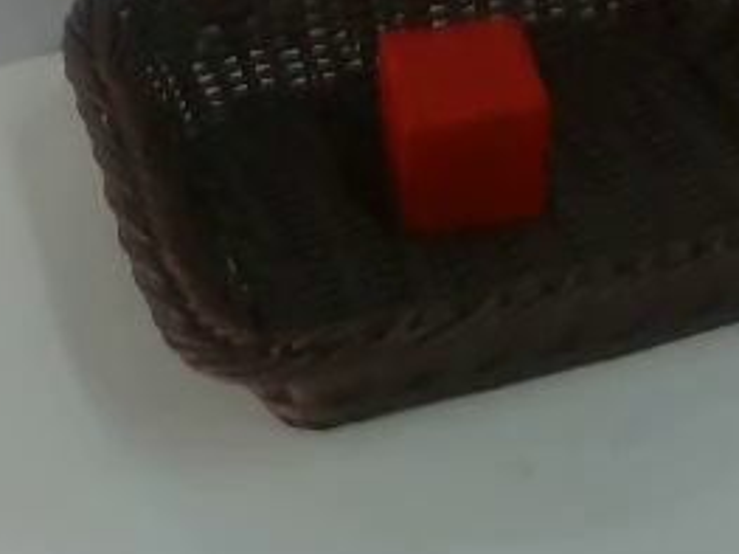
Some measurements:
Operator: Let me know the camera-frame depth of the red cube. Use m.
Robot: ~0.561 m.
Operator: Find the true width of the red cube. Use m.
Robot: ~0.054 m.
